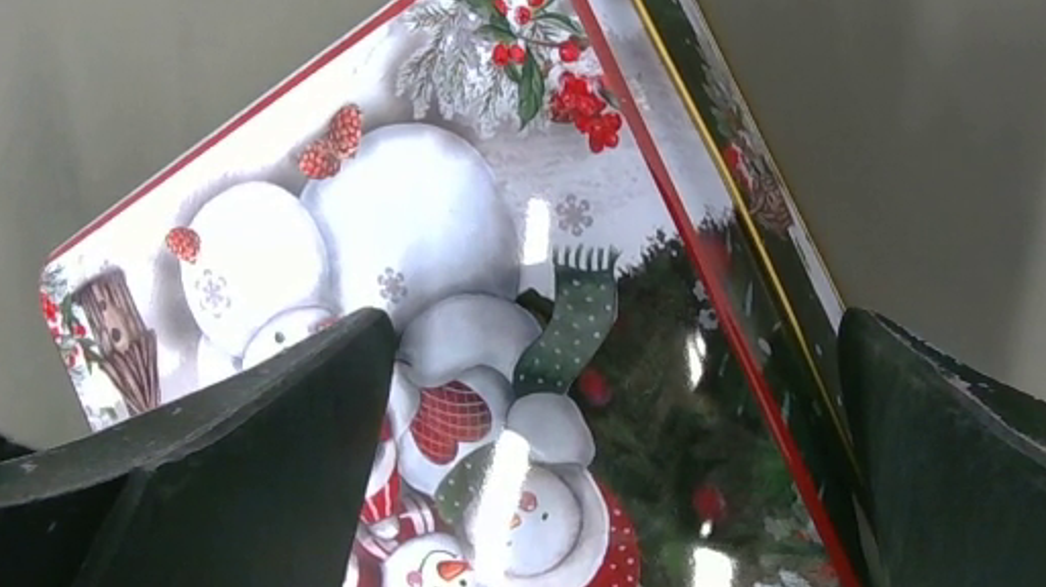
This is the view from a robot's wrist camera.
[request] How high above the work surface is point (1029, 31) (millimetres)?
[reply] It's 0 millimetres up.
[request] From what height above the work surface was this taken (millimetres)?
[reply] The camera is at 178 millimetres.
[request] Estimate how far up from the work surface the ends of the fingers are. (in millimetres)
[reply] The tips are 48 millimetres up.
